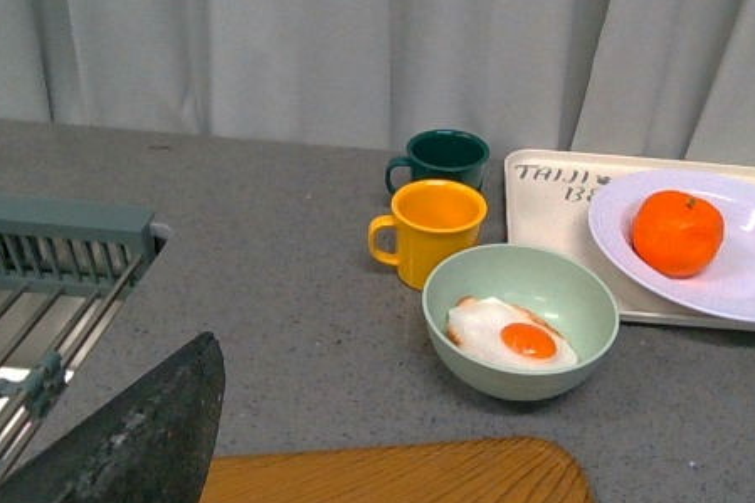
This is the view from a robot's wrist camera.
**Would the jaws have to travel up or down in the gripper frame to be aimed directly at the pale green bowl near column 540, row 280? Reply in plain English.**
To aim directly at the pale green bowl near column 540, row 280, the end effector must shift, in its own frame, down.

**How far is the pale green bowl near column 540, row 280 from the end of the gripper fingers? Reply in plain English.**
From the fingertips, the distance to the pale green bowl near column 540, row 280 comes to 42.0 centimeters.

